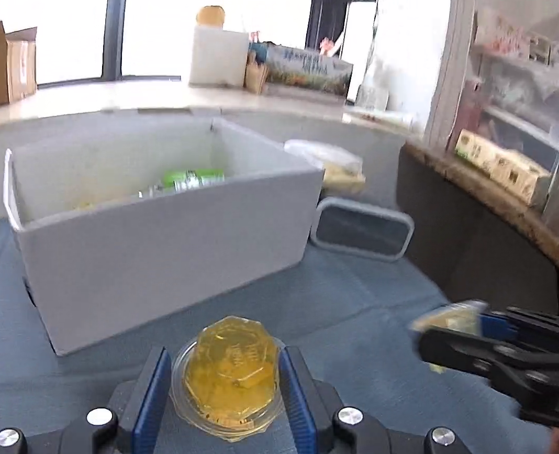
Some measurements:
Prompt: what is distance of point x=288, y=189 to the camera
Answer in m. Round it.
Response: 0.30 meters

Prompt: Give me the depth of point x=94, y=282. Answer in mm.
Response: 196 millimeters

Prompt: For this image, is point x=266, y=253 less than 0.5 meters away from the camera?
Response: yep

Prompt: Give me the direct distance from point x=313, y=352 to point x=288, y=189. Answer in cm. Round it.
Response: 15 centimeters

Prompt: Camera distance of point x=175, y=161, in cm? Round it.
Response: 42 centimeters

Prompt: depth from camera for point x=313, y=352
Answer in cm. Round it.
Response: 27 centimeters

